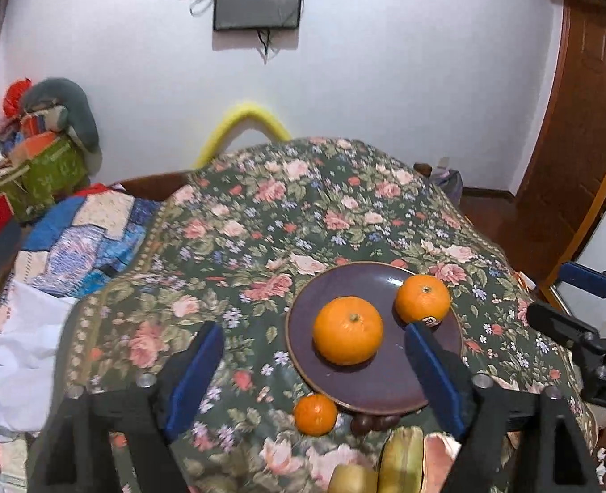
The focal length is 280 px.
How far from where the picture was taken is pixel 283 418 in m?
0.21

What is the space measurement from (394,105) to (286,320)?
1475mm

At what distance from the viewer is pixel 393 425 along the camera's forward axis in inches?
7.82

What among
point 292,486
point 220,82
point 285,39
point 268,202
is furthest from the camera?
point 220,82

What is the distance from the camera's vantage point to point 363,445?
0.19 m

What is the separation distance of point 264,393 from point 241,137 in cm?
136.3

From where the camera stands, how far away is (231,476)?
15.2cm

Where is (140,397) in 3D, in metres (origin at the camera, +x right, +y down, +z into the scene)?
(-0.049, 0.044, 0.063)

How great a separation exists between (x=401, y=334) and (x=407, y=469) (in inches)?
6.10

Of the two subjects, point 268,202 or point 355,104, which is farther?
point 355,104

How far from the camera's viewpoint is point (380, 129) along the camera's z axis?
1.44m

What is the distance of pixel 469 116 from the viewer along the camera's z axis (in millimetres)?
1409

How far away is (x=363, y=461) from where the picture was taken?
17.5 cm

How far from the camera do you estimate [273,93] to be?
1.23 meters

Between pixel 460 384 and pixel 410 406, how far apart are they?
175mm

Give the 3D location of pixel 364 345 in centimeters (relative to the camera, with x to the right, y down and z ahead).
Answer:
(5.3, 8.7, 22.8)

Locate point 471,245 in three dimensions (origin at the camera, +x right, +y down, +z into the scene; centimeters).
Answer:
(30.5, -0.2, 43.2)

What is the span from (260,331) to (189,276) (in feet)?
0.46

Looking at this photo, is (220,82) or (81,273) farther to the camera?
(220,82)

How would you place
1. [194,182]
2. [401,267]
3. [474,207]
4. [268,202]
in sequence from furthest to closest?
[474,207] > [194,182] > [268,202] > [401,267]

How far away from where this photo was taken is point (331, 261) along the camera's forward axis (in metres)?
0.41

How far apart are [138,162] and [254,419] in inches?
60.81

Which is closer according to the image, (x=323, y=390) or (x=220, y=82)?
(x=323, y=390)
